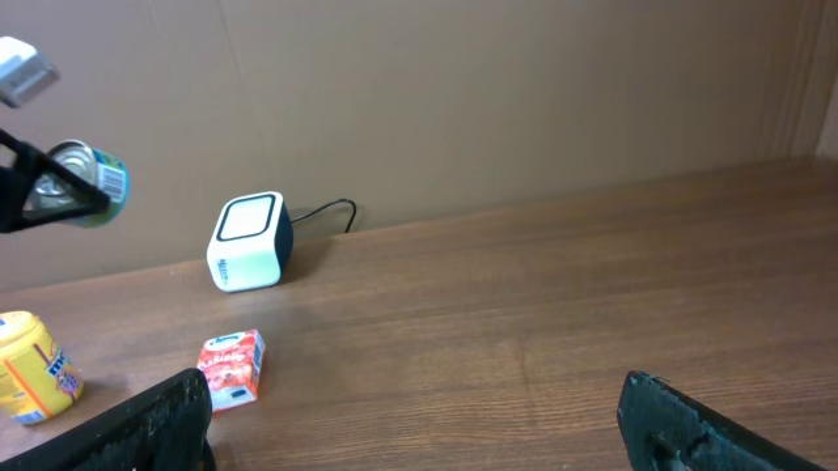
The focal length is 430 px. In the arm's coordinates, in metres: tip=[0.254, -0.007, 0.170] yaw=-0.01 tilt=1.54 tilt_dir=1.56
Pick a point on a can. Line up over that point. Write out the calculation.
Can: at (42, 385)
Going straight down, the gripper lands: below the image
Gap right in the image ≈ -0.367 m
Gap up in the image ≈ 0.207 m
Image right, in the arm's axes = (cos(yaw), sin(yaw)) = (cos(-0.01), sin(-0.01)) = (1.000, -0.010)
Image up, in the arm's axes = (-sin(yaw), cos(yaw)) = (0.010, 1.000)
Move = gap right · image right + gap up · image up = -0.367 · (1.000, -0.010) + 0.207 · (0.010, 1.000) = (-0.365, 0.211) m
Goal = tip + move = (0.254, -0.007) + (-0.365, 0.211) = (-0.111, 0.204) m
Distance to move = √((-0.365)² + 0.211²) = 0.422 m
Lined up before the move (within 0.02 m)? 0.422 ≥ 0.02, so no
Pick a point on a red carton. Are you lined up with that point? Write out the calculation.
Red carton: at (231, 352)
Going straight down, the gripper lands: below the image
Gap right in the image ≈ -0.195 m
Gap up in the image ≈ 0.222 m
Image right, in the arm's axes = (cos(yaw), sin(yaw)) = (cos(-0.01), sin(-0.01)) = (1.000, -0.010)
Image up, in the arm's axes = (-sin(yaw), cos(yaw)) = (0.010, 1.000)
Move = gap right · image right + gap up · image up = -0.195 · (1.000, -0.010) + 0.222 · (0.010, 1.000) = (-0.193, 0.224) m
Goal = tip + move = (0.254, -0.007) + (-0.193, 0.224) = (0.061, 0.217) m
Distance to move = √((-0.193)² + 0.224²) = 0.296 m
Lined up (within 0.02 m)? 0.296 ≥ 0.02, so no
